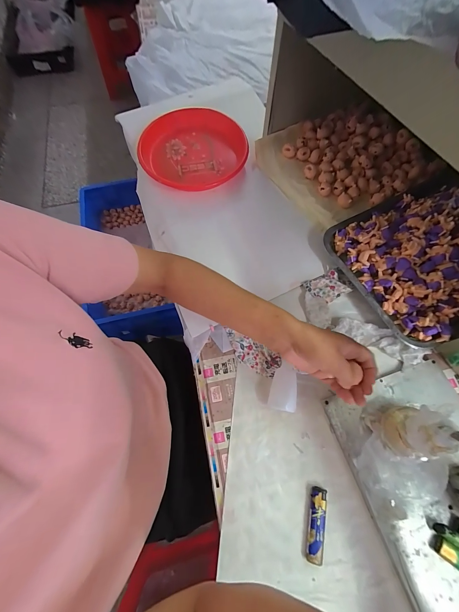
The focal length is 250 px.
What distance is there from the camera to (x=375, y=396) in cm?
38.8

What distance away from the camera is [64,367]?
222mm

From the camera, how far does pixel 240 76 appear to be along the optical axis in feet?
2.331

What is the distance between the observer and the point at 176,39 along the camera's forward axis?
728 millimetres

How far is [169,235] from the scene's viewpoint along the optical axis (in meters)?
0.521

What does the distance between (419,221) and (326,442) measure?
0.390 m

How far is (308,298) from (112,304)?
83.0 cm

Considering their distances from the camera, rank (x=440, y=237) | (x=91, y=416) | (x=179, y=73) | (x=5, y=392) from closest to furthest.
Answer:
1. (x=5, y=392)
2. (x=91, y=416)
3. (x=440, y=237)
4. (x=179, y=73)

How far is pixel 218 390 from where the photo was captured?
0.401m

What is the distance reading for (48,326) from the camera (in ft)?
0.687

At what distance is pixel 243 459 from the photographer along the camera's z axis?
0.362 metres

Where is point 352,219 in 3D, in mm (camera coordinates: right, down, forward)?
(235, -166, 479)

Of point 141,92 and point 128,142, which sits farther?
point 141,92

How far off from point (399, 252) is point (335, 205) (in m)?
0.165

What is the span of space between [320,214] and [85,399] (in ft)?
1.662

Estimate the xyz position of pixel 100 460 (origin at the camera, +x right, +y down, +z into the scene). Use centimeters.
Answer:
(-13.0, 15.5, 25.0)

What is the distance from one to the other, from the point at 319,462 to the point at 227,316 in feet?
0.819

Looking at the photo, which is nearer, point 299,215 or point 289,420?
point 289,420

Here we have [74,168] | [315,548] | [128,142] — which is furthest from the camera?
[74,168]

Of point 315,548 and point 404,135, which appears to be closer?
point 315,548

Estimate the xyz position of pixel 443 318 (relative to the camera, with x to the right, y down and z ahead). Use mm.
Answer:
(339, 20, 395)

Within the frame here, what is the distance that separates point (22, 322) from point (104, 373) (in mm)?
102

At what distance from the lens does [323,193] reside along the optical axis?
51.5 centimetres
